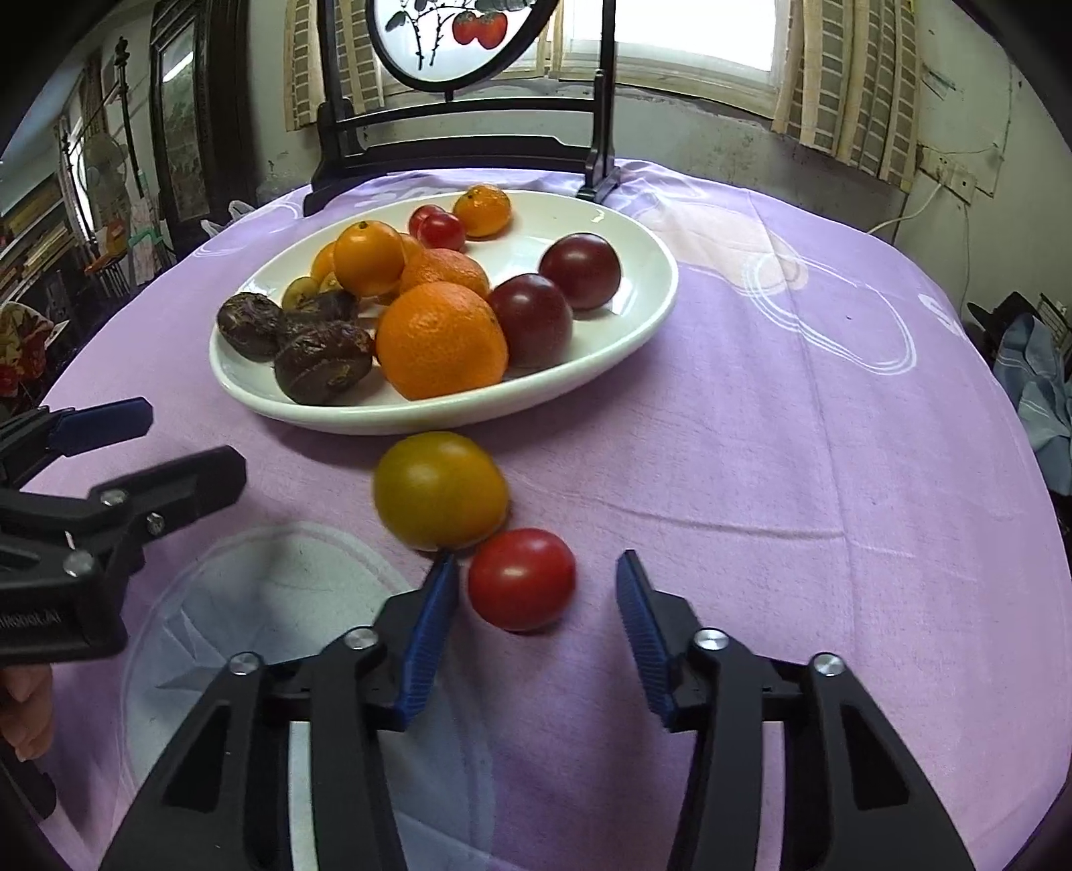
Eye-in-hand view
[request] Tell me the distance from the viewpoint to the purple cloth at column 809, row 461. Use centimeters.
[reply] 15.1 cm.
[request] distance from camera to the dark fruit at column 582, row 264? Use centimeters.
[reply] Depth: 17.7 cm.
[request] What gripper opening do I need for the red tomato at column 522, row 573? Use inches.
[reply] 1.1 in
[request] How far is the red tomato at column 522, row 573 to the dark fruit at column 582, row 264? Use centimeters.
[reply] Approximately 14.3 cm.
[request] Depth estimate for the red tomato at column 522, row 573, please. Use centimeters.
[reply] It's about 10.2 cm away.
